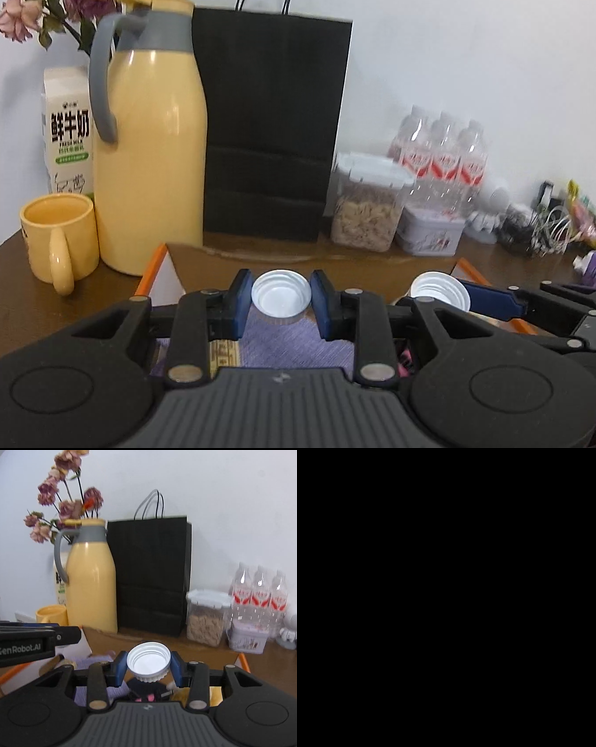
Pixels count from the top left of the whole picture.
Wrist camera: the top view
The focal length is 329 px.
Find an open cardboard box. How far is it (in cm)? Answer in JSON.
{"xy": [285, 260], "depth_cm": 31.5}
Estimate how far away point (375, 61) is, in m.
0.520
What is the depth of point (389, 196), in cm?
45.6
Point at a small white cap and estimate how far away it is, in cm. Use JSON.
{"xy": [281, 293], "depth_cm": 12.8}
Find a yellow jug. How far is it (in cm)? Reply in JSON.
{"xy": [152, 149], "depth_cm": 31.3}
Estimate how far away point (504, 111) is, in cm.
54.9
